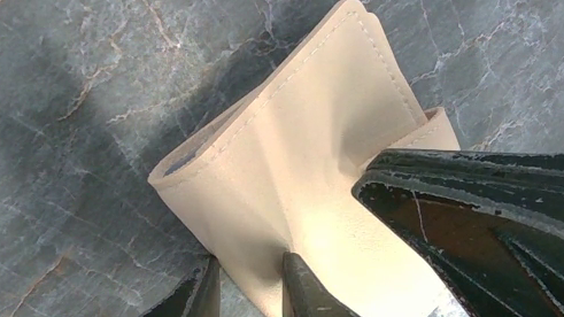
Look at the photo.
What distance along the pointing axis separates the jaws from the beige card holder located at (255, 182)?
Looks like 0.2 inches.
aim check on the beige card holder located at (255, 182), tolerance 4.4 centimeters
Yes
